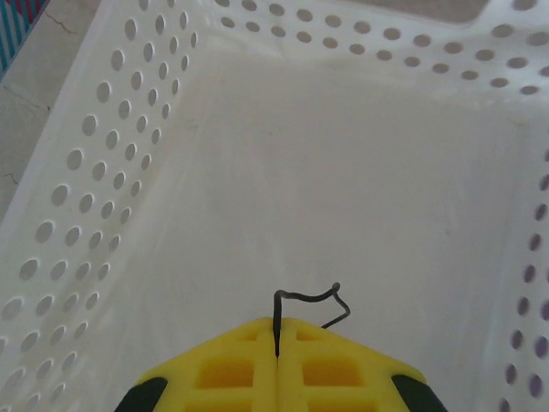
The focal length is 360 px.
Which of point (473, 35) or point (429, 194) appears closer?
point (473, 35)

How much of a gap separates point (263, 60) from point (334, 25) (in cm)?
4.8

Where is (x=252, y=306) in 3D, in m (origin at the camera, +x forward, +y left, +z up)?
(0.188, 0.012, -0.053)

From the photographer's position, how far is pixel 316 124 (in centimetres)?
20.2

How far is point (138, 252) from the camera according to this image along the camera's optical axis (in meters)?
0.20

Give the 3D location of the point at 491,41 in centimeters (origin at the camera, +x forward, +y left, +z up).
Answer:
(15.6, -9.6, 7.3)

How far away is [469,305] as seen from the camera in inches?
6.98

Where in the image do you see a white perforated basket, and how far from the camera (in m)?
(125, 165), 0.171 m

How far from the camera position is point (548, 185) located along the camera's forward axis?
0.17m

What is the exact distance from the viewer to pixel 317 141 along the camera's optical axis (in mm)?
200

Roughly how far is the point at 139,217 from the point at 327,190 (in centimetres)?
10.3

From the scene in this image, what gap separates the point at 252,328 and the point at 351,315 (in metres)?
0.11

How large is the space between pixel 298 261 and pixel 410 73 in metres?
0.12

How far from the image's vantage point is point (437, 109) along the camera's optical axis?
0.642 feet

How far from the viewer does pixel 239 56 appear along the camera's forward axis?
0.21 m

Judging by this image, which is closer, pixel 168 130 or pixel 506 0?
pixel 506 0

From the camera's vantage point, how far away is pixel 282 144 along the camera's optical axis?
0.663 ft

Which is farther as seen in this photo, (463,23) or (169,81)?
(169,81)

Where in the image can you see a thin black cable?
(307,297)
